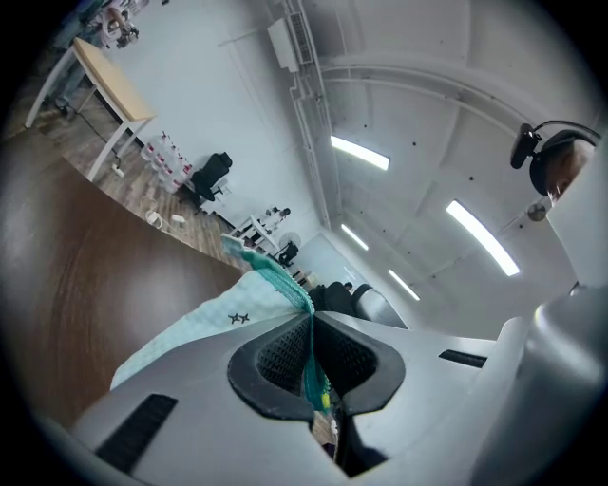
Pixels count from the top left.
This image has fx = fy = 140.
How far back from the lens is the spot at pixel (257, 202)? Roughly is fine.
Estimated at 3.80 m.
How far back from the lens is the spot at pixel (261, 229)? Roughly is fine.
Estimated at 3.21 m.
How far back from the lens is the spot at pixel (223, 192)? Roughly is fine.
Estimated at 2.72 m.
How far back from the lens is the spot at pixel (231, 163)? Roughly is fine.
Estimated at 2.54 m.
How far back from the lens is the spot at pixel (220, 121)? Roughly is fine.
Estimated at 1.95 m.
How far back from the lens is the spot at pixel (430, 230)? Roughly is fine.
Estimated at 2.77 m.
